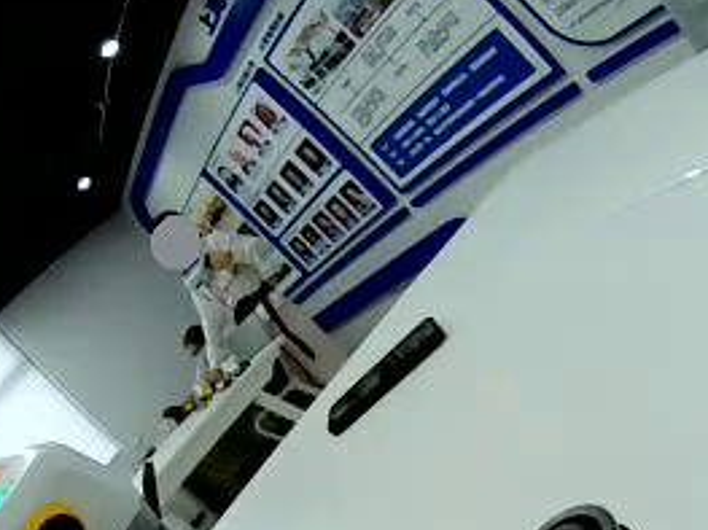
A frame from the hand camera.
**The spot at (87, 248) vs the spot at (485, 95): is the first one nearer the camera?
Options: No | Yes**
No

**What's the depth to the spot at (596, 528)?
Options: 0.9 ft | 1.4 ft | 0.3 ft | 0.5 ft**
0.5 ft

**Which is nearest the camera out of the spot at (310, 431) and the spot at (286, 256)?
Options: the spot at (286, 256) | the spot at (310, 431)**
the spot at (310, 431)

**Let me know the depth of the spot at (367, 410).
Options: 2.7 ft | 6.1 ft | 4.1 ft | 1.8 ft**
1.8 ft

